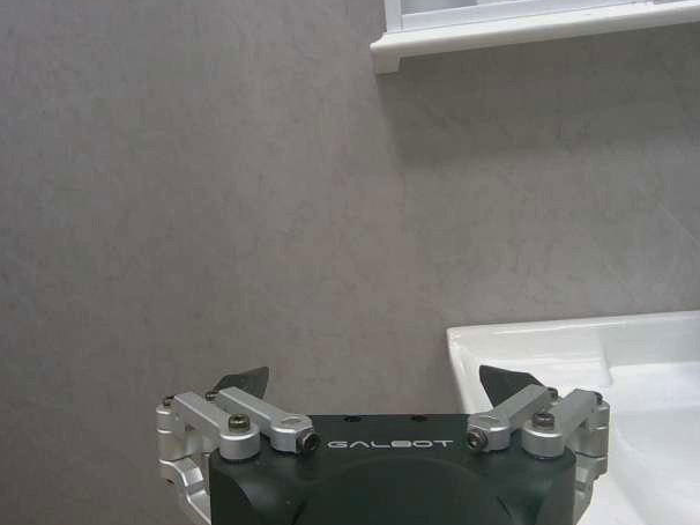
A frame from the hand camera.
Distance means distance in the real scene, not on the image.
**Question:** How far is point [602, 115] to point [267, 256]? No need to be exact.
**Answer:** About 3 inches apart.

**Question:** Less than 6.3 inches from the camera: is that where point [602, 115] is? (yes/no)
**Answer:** yes

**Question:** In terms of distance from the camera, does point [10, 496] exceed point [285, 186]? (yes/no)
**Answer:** yes

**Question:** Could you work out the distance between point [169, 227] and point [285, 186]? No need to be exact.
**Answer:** Roughly 1 inch.

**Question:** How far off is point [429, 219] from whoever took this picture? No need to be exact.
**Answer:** 4 inches or so.

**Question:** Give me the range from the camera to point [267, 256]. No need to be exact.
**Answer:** I'd estimate 4 inches.

